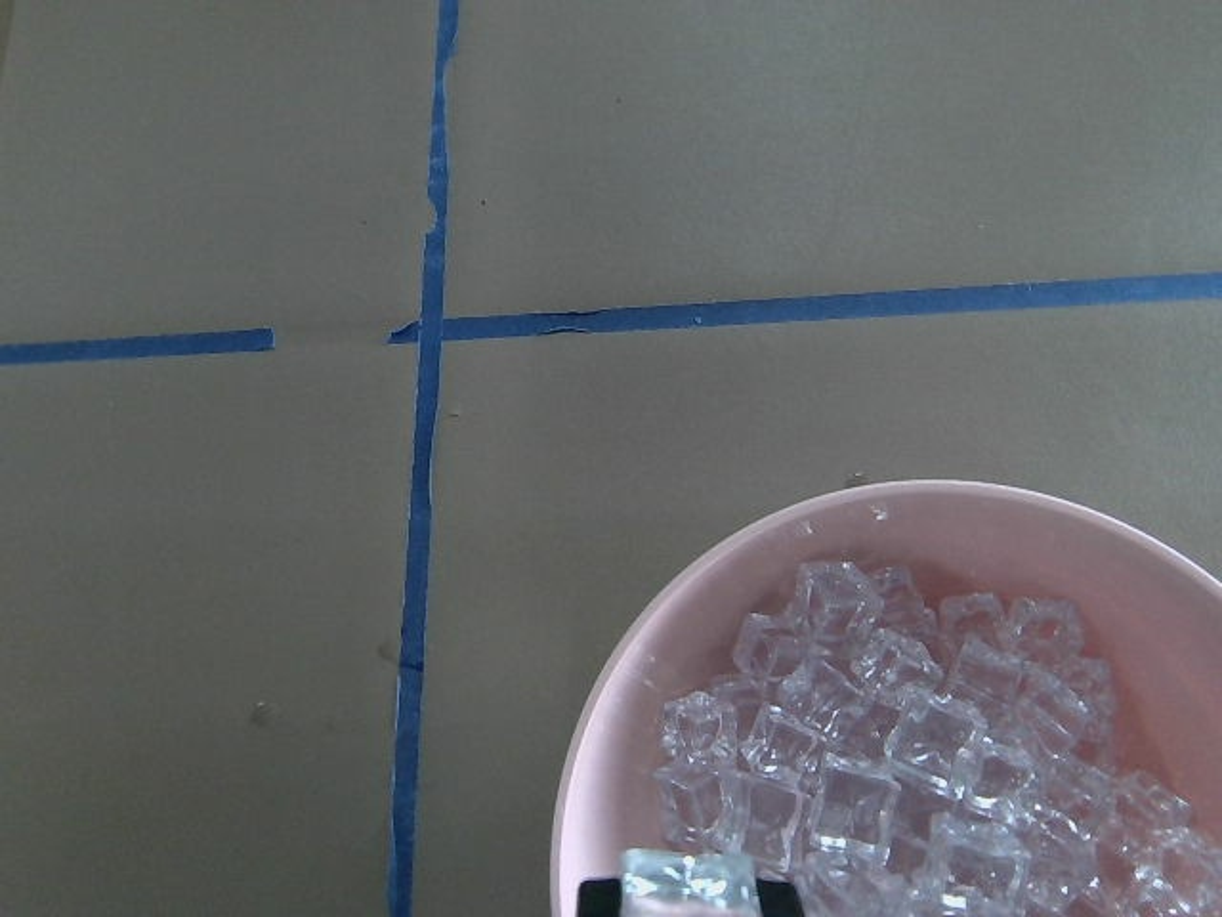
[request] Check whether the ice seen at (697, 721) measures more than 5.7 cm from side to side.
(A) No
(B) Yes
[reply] A
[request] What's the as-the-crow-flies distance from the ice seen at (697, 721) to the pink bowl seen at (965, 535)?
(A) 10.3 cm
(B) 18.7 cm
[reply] A
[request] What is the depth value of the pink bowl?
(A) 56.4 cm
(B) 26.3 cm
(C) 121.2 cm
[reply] B
